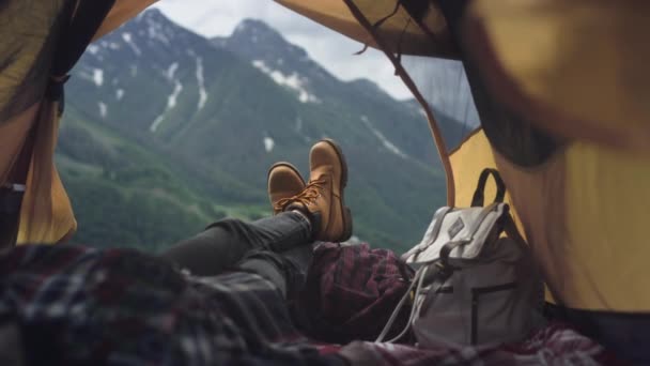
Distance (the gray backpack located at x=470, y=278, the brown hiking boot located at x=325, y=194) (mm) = 785
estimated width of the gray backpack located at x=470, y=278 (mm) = 318
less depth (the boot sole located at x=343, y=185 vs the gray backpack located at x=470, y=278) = gray backpack
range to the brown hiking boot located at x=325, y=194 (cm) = 261.7
